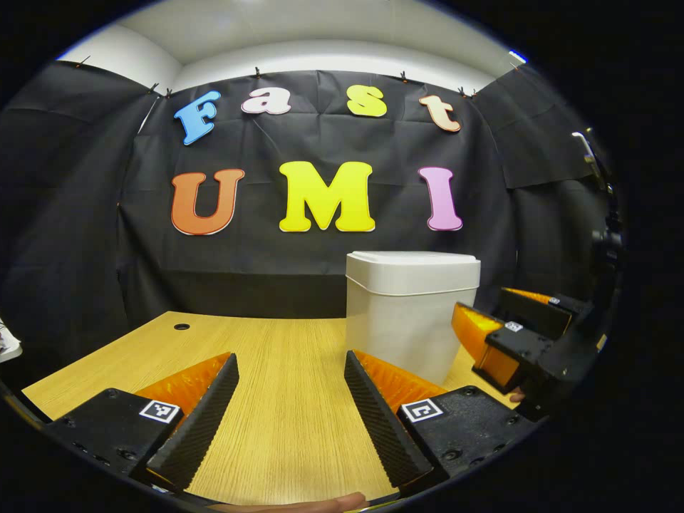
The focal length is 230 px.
In camera coordinates, the point at (222, 162) has a depth of 67 centimeters.
Measured point to point, the point at (328, 434) and the point at (109, 327) are 84 centimeters apart.
From the lens, the point at (345, 193) is about 77 centimeters away.
The range from the camera to the point at (241, 385) is 33 centimeters.
From the lens, the point at (108, 231) is about 48 centimeters away.
The image puts the point at (328, 434) at a depth of 23 centimeters.
